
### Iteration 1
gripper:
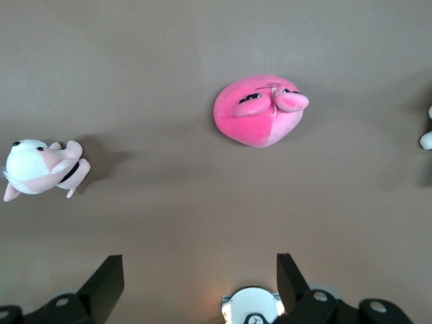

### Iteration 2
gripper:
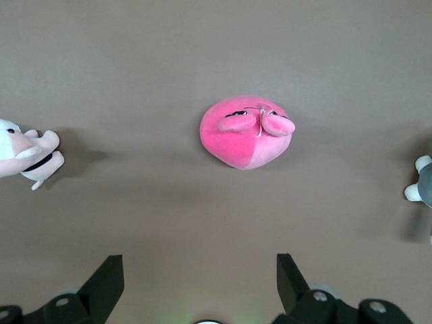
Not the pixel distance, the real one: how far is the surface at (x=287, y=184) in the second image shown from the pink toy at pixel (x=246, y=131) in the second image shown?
Around 23 centimeters, point to point.
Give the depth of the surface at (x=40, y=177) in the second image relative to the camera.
61 centimeters, roughly.
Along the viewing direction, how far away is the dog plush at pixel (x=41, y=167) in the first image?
It's about 54 centimeters away.
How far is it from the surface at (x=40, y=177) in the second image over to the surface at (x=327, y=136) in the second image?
About 68 centimeters apart.
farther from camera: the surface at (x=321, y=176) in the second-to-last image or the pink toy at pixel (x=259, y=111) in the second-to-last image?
the surface at (x=321, y=176) in the second-to-last image
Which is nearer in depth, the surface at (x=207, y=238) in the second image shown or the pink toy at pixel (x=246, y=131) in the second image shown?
Should be the pink toy at pixel (x=246, y=131) in the second image shown.
